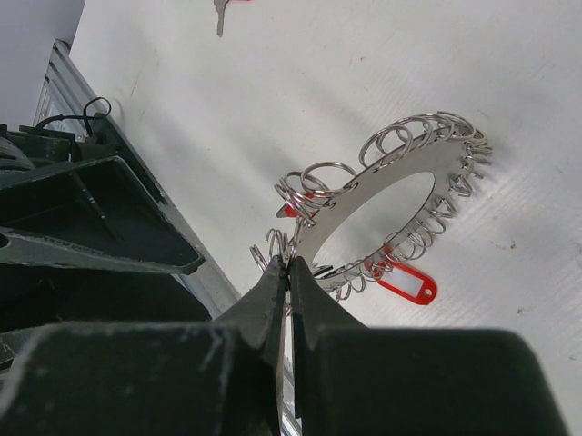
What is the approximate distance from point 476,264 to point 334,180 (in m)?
0.13

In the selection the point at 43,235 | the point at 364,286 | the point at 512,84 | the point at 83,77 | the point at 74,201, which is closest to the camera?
the point at 43,235

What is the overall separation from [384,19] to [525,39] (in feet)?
0.34

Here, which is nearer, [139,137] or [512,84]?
[512,84]

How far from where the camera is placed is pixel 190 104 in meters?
0.41

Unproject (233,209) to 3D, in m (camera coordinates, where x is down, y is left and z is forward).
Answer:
(-0.012, 0.063, 0.377)

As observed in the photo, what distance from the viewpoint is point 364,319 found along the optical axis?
294 millimetres

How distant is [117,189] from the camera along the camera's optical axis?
0.18m

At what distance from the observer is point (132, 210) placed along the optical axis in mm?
171

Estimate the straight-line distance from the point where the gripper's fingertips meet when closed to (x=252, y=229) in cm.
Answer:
21.7

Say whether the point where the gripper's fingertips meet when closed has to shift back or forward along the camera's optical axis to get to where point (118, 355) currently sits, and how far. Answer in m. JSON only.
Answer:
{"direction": "back", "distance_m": 0.117}

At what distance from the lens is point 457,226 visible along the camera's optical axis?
25.0 cm

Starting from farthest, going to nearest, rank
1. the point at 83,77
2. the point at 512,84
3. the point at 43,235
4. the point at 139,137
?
the point at 83,77 → the point at 139,137 → the point at 512,84 → the point at 43,235

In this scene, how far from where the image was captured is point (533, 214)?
8.83 inches

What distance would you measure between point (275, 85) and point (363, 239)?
0.17m

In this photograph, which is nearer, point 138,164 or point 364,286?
point 364,286

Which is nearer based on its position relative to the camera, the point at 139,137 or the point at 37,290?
the point at 37,290

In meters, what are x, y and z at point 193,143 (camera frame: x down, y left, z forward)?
(-0.089, 0.116, 0.413)

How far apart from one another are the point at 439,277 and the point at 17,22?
0.73 metres

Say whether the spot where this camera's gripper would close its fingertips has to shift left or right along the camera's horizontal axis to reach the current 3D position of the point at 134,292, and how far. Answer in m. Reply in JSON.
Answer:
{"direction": "left", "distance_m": 0.082}

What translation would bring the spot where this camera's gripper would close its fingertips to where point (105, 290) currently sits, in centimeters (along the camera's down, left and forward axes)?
(1.9, 9.7, 3.7)

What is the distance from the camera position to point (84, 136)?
539mm

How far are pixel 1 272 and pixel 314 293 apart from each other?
165 mm

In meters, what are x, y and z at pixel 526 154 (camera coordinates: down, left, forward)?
(-0.042, -0.151, 0.225)

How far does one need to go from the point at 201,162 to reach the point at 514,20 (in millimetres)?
312

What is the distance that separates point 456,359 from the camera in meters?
0.03

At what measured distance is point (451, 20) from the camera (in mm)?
248
